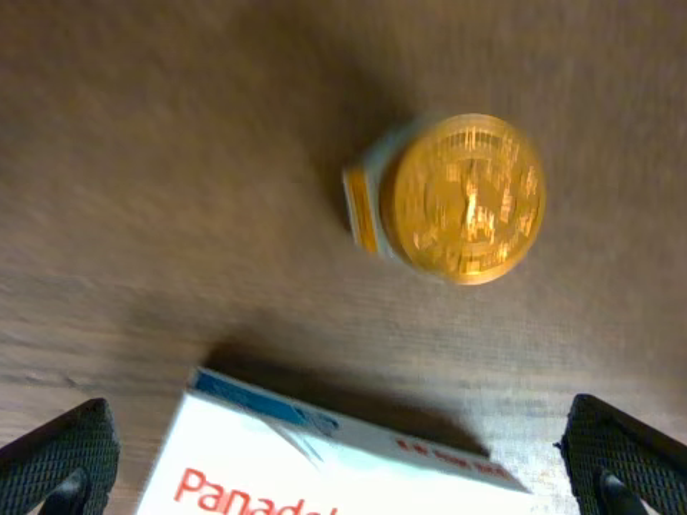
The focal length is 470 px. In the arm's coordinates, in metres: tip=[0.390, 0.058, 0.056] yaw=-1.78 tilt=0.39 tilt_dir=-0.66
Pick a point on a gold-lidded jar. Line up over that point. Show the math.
Gold-lidded jar: pixel (444, 185)
Where the gripper would land: (307, 337)
Error right in the image: about 0.025 m
Error up in the image: about 0.049 m
Image right, in the arm's axes = (cos(yaw), sin(yaw)) = (cos(-1.78), sin(-1.78)) = (-0.208, -0.978)
Image up, in the arm's axes = (-sin(yaw), cos(yaw)) = (0.978, -0.208)
Move = error right * image right + error up * image up = 0.025 * (-0.208, -0.978) + 0.049 * (0.978, -0.208) = (0.043, -0.035) m
New position = tip + move = (0.390, 0.058) + (0.043, -0.035) = (0.433, 0.023) m
Distance to move = sqrt(0.043^2 + (-0.035)^2) = 0.055 m
Lined up before moving (within 0.02 m)? 0.055 >= 0.02, so no
